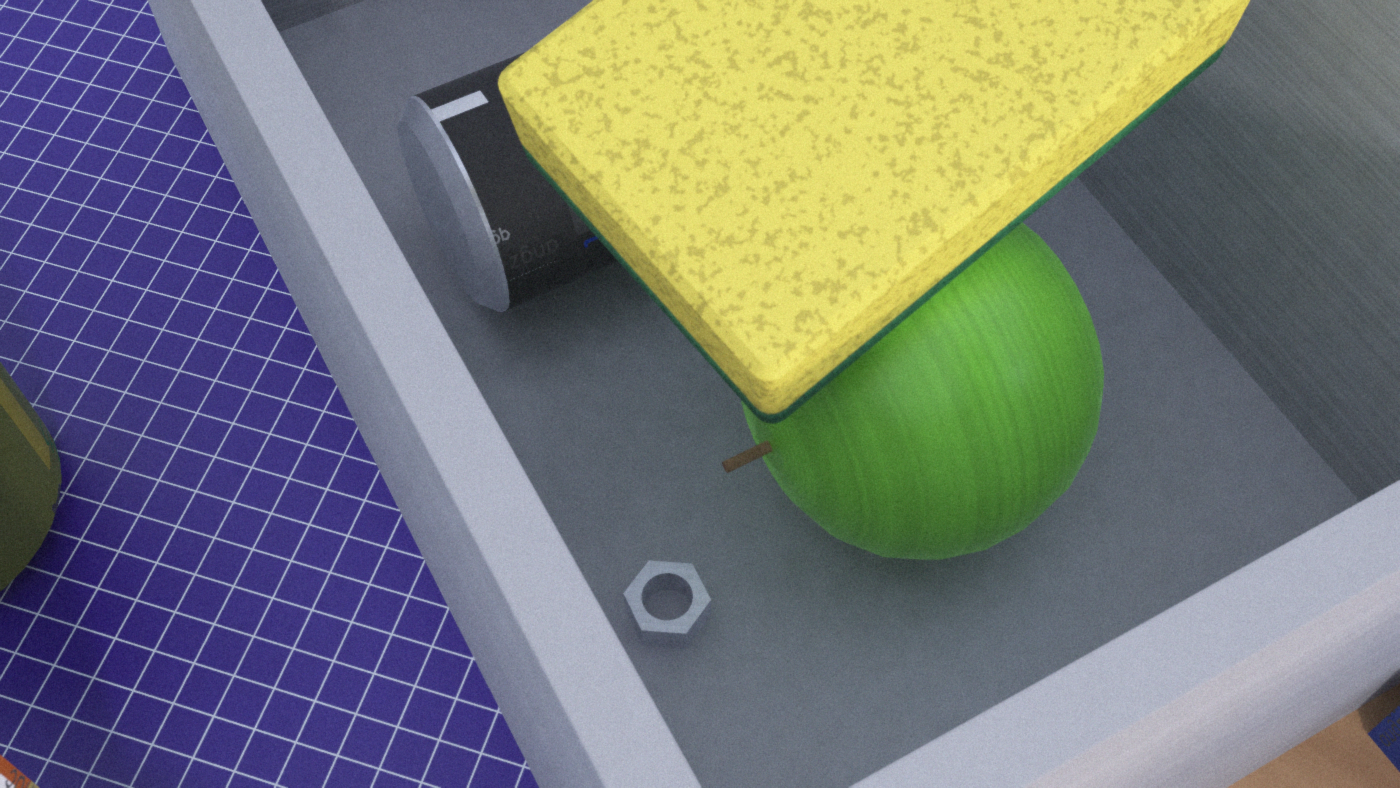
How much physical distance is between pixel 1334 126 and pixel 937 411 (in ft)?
0.332

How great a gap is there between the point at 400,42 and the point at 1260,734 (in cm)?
27.9

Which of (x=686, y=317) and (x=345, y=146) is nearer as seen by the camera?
(x=686, y=317)

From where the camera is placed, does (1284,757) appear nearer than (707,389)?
Yes

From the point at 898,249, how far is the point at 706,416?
0.112 meters

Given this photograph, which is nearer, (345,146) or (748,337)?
(748,337)

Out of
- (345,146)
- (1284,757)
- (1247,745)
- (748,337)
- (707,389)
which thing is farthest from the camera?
(345,146)

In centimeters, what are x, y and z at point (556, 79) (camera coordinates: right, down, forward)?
(-2.5, -5.4, 26.6)

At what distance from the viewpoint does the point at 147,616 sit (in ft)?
1.096

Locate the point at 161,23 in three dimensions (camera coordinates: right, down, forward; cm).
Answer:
(-13.6, -9.4, 38.9)

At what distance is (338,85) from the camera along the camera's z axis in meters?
0.410

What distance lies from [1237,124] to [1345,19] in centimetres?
4.3

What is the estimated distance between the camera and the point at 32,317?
37.5 cm

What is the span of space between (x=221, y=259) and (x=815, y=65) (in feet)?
0.609

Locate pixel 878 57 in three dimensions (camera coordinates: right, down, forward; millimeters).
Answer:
(30, -57, 263)

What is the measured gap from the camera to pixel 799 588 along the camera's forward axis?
13.17 inches

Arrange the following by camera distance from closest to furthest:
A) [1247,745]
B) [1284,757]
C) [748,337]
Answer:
[748,337]
[1247,745]
[1284,757]

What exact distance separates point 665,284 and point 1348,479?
0.178m

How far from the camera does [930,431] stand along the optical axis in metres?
0.282

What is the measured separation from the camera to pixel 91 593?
337 mm

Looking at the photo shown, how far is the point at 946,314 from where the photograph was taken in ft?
0.925

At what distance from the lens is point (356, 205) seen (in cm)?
24.1

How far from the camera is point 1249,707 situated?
240 mm
